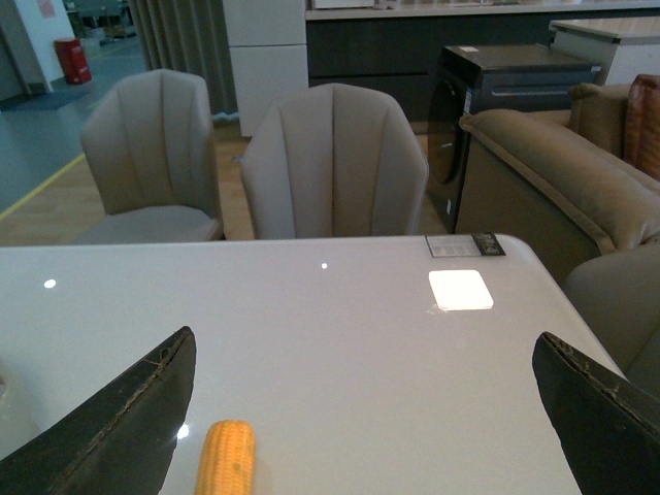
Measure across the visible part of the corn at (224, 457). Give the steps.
Physical span: about 4.8 cm
Edge pixels: (201, 456), (253, 460)
Apparent span = sqrt((253 - 201)^2 + (460 - 456)^2) = 52 px
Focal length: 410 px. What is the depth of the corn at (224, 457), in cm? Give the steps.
Distance from the camera = focal length * physical span / apparent span = 410 * 4.8 / 52 = 37.8 cm
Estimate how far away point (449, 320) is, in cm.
62.9
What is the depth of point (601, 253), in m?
1.021
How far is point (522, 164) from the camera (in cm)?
141.8
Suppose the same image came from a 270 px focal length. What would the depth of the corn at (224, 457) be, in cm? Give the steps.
Distance from the camera = focal length * physical span / apparent span = 270 * 4.8 / 52 = 24.9 cm
